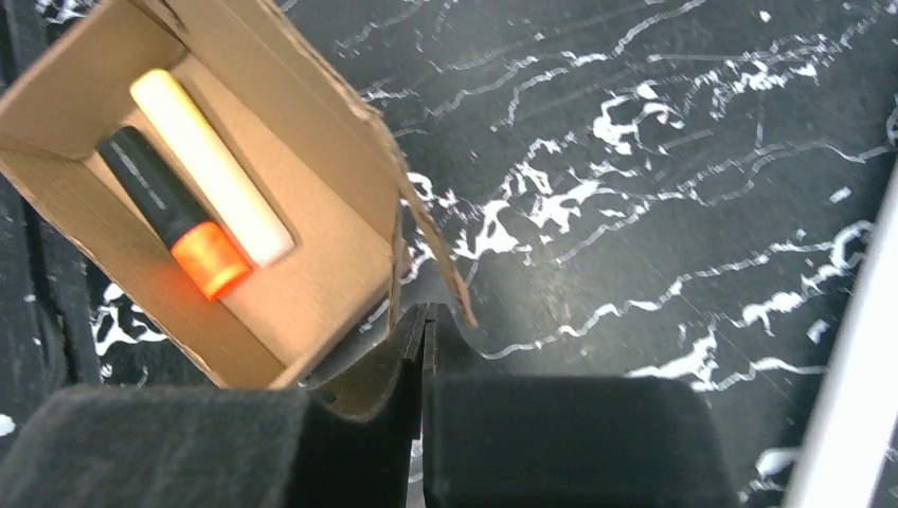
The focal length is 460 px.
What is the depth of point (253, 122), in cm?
26.0
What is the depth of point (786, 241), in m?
0.228
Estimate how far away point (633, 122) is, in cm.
24.4
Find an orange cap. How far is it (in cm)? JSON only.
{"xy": [203, 251], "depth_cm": 23.8}
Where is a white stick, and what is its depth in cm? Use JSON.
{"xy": [856, 410], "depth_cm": 19.6}
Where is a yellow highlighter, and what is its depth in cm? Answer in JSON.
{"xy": [163, 101], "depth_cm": 24.0}
